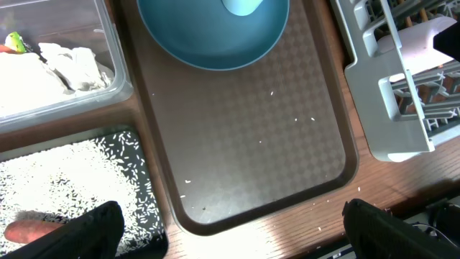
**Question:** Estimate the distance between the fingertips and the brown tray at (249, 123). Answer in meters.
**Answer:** It's 0.267 meters.

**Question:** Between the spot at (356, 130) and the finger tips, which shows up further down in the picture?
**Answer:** In the picture, the finger tips appear further down.

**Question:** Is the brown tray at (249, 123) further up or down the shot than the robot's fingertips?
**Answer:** In the shot, the brown tray at (249, 123) appears further up.

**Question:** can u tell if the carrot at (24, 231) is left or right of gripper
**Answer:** Left!

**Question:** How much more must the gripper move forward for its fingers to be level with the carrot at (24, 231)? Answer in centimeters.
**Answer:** 12.5 centimeters in the pointing direction.

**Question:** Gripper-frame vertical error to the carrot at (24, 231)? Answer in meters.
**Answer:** Shift 0.160 meters down.

